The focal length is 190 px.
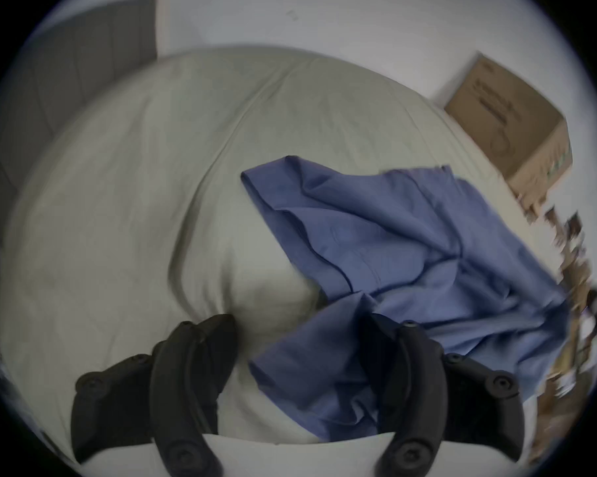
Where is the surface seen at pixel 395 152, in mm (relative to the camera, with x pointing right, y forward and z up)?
(111, 182, 99)

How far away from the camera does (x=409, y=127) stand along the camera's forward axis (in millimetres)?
237

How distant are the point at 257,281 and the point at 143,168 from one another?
12.9 centimetres

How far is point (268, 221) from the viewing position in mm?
114

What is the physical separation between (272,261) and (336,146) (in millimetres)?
123

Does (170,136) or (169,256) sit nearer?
(169,256)

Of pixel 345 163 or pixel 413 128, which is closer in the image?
pixel 345 163

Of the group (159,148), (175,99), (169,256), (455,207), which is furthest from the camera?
(455,207)

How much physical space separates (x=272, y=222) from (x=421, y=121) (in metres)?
0.387

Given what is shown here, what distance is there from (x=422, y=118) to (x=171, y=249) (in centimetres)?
48.2

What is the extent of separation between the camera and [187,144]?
126 mm

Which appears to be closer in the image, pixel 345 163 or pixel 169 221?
pixel 169 221

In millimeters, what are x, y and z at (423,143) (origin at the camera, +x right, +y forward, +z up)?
(191, 222, 145)

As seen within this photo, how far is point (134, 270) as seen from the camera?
82 mm

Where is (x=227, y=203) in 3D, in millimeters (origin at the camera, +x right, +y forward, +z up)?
(-45, 112, 22)

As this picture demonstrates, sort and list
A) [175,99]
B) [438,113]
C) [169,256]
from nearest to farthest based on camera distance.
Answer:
[169,256] → [175,99] → [438,113]

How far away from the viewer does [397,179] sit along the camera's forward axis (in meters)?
0.164

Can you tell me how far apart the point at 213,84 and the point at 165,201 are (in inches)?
7.88

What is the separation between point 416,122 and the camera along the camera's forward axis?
0.262m

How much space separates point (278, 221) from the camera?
4.57 inches

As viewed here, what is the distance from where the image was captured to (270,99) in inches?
7.00

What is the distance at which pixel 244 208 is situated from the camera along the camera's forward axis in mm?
113

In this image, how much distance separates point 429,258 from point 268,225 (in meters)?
0.133
